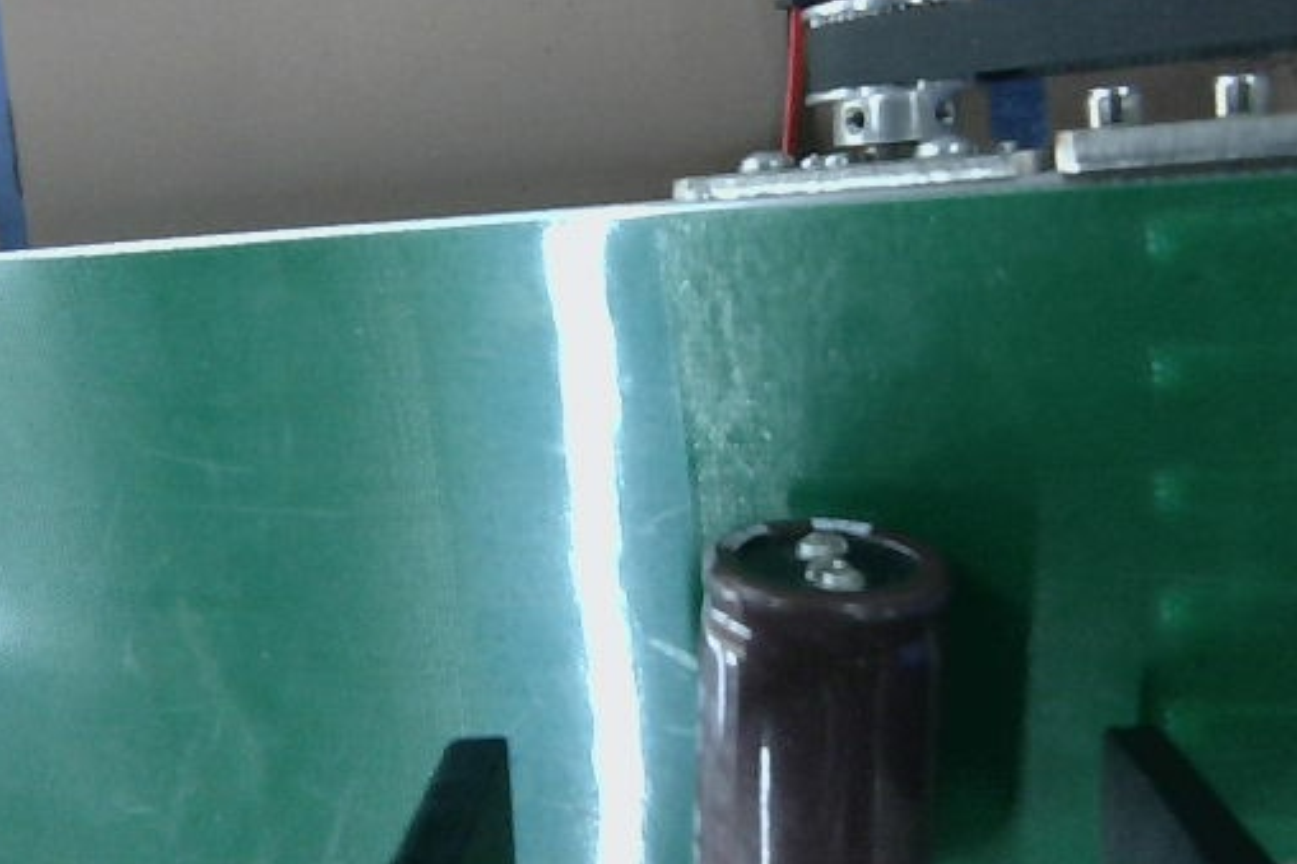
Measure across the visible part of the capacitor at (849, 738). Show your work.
Physical size ≈ 2.9 cm
Endpoints: (701, 734), (935, 741)
Size in the image = sqrt((935 - 701)^2 + (741 - 734)^2) = 234 px
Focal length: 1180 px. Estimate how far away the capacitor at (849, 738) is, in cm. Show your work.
Distance from the camera = focal length * physical size / size in the image = 1180 * 2.9 / 234 = 14.6 cm
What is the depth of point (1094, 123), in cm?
14.8
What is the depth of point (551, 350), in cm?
17.3
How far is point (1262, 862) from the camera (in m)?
0.12
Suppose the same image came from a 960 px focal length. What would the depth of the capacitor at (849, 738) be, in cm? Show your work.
Distance from the camera = focal length * physical size / size in the image = 960 * 2.9 / 234 = 11.9 cm
